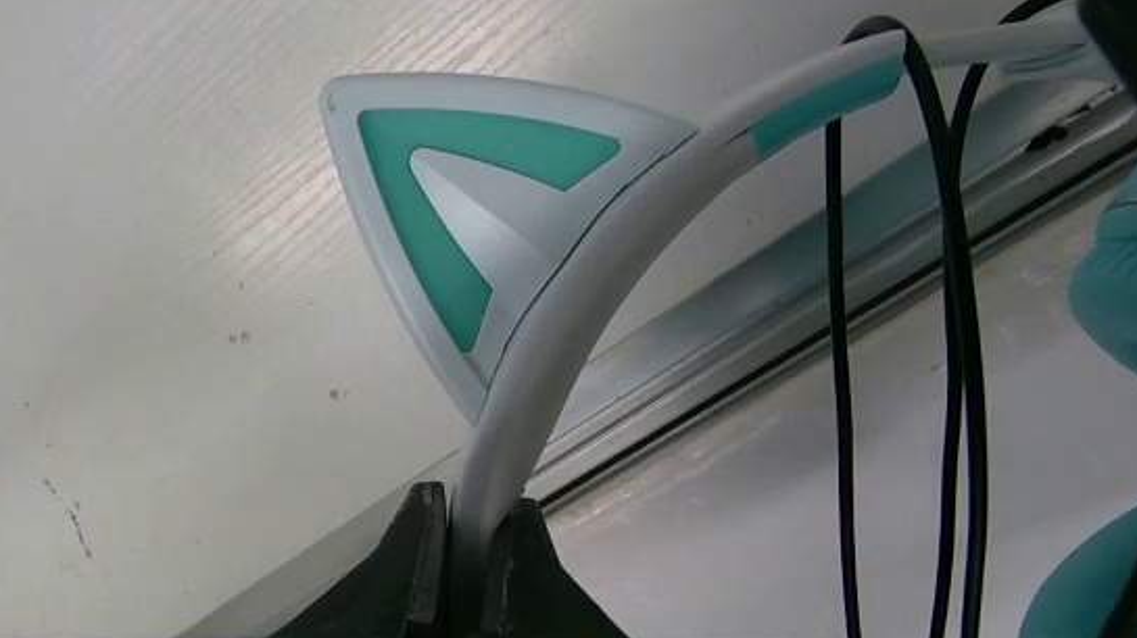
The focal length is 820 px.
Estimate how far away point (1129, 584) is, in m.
0.16
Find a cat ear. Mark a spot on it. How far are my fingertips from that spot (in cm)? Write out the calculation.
Where the fingertips would meet: at (479, 510), depth: about 14.9 cm
Cat ear: at (478, 180), depth: about 12.0 cm
Ahead = object depth - fingertip depth = 12.0 - 14.9 = -2.9 cm
Right of the fingertips: about 0.1 cm
Down from the fingertips: about -5.2 cm
Straight-line distance = sqrt(ahead^2 + right^2 + down^2) = sqrt((-2.9)^2 + 0.1^2 + (-5.2)^2) = 6.0 cm
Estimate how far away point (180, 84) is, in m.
0.27
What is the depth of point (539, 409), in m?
0.12
